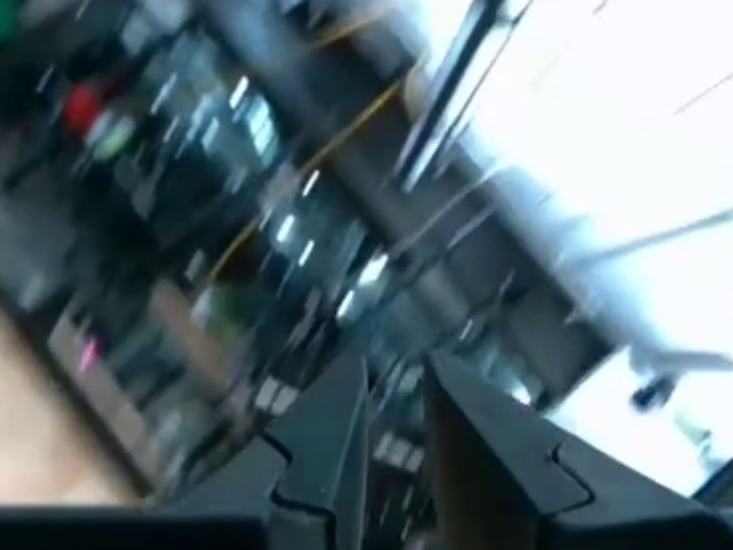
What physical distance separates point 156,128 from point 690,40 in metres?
3.138

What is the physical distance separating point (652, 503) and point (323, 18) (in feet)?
15.540

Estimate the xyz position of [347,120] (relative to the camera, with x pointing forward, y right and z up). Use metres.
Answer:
(4.508, -0.136, 1.078)

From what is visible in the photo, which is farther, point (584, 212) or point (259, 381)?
point (584, 212)

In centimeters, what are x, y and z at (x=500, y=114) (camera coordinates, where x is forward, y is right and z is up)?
(417.7, 86.0, 103.0)

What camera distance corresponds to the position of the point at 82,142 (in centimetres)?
414.5

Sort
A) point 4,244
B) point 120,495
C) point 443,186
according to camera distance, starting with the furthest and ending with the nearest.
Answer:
point 443,186 > point 4,244 > point 120,495

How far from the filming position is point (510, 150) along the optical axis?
173.70 inches

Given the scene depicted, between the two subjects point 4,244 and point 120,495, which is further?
point 4,244

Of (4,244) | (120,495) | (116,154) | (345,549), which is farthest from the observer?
(116,154)

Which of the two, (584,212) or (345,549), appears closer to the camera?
(345,549)

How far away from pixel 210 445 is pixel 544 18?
270.3 centimetres

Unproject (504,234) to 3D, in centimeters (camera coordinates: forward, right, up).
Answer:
(466.3, 98.6, 29.2)

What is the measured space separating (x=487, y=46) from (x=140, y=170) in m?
2.329

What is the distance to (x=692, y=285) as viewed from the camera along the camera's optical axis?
4119 mm

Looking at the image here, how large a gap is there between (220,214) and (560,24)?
7.822 feet

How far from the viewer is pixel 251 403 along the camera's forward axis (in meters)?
1.938

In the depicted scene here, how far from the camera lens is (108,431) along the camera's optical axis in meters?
0.734

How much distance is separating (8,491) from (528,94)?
3824mm

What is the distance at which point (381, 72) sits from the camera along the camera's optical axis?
4.536 m

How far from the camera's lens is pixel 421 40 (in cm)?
427.4

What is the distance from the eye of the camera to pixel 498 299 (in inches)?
183.69

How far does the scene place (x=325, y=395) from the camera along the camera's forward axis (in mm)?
88
